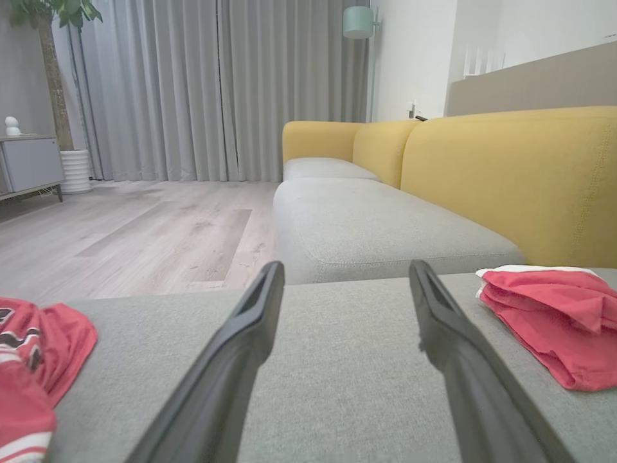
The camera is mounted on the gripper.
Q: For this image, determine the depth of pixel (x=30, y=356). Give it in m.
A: 0.26 m.
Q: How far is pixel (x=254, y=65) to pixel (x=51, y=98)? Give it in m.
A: 1.78 m.
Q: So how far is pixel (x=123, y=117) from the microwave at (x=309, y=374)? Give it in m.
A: Not visible.
